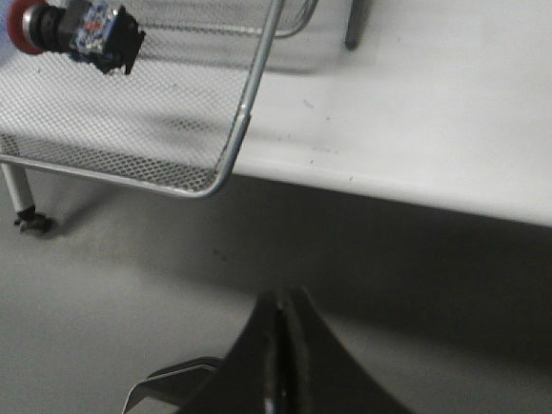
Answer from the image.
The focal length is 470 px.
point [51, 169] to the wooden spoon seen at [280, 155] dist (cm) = Not in this picture
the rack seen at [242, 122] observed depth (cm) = 23.1
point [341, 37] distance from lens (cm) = 37.5
